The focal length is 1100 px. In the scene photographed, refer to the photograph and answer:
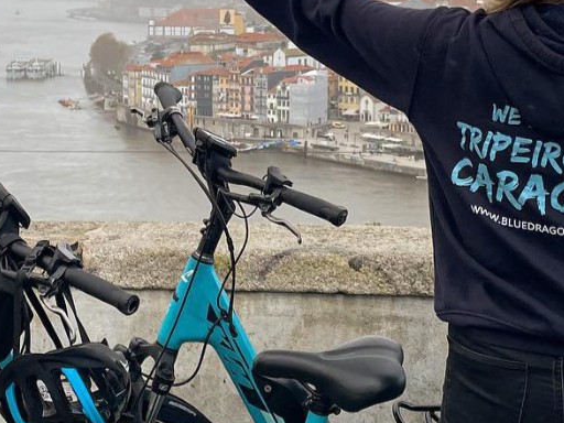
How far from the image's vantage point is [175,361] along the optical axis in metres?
2.79

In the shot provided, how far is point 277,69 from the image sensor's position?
505cm

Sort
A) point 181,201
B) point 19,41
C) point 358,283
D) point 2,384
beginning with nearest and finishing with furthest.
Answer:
1. point 2,384
2. point 358,283
3. point 181,201
4. point 19,41

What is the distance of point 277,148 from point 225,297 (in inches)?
64.7

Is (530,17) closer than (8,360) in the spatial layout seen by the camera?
Yes

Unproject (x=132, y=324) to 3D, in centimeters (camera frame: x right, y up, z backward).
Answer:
(-40, -30, -294)

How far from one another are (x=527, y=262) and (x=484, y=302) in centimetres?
9

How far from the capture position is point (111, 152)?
20.6 ft

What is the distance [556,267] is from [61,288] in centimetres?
90

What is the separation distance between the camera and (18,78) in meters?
8.21

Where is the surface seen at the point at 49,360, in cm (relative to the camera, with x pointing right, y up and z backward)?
(-47, -30, -219)

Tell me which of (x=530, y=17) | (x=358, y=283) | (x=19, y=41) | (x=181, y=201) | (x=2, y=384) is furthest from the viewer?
(x=19, y=41)

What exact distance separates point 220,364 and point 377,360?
2.45 feet

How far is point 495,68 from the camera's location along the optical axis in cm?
164

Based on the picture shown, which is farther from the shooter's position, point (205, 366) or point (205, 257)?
point (205, 366)

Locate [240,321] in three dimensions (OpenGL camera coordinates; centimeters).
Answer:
(-11, -29, -290)

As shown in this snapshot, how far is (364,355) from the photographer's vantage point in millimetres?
2314

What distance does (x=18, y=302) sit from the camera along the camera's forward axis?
2032 millimetres

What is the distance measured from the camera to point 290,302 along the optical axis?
2.87 m

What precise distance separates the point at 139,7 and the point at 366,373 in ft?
18.7

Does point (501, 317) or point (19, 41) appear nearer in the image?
point (501, 317)

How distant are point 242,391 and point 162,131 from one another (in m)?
0.66

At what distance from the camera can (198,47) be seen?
5.39m
